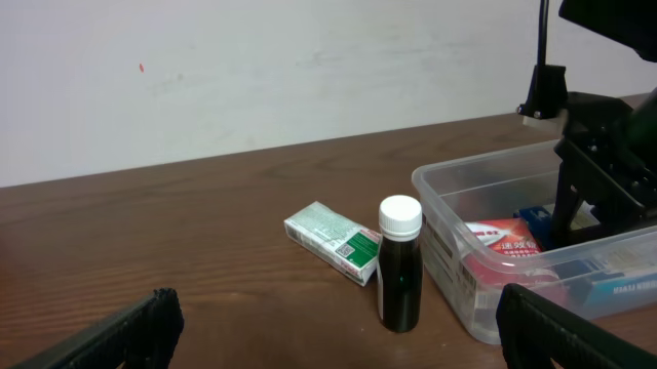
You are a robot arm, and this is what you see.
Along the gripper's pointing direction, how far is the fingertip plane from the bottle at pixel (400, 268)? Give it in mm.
approx. 118 millimeters

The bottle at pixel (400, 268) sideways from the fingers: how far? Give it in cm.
right 5.0 centimeters

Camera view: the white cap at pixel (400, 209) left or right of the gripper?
right

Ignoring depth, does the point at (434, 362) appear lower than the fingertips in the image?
yes

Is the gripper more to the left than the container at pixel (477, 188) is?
yes

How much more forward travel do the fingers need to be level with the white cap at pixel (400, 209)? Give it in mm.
approx. 128 millimeters

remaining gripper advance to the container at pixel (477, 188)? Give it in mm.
approx. 226 millimeters

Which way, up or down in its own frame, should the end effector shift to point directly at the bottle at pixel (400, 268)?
down

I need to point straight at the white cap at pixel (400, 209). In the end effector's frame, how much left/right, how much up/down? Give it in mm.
right 48 millimeters, down 44 millimeters

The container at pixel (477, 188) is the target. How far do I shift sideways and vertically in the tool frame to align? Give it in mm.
right 146 millimeters, down 77 millimeters

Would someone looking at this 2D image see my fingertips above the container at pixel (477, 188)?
no

